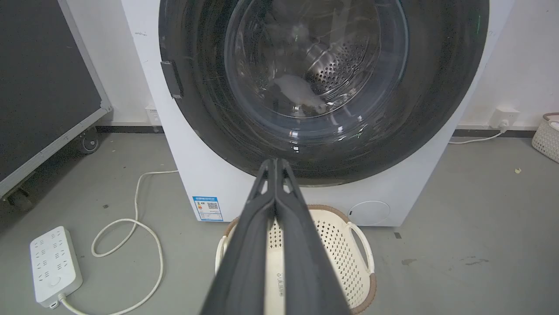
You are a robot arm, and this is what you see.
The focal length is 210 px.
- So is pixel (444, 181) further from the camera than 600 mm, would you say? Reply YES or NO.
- YES
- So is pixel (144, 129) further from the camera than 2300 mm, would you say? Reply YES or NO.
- NO
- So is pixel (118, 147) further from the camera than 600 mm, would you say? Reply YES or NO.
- YES
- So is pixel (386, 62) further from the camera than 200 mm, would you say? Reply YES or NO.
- YES
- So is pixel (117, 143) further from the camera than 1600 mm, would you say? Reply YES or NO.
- NO
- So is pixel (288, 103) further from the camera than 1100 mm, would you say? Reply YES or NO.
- NO
